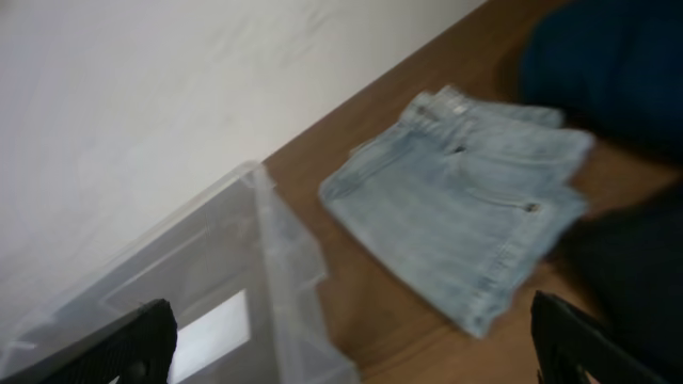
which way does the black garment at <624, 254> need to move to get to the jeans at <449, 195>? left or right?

Left

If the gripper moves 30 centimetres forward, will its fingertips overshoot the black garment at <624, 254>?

Yes

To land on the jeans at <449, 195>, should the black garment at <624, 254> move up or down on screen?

Up

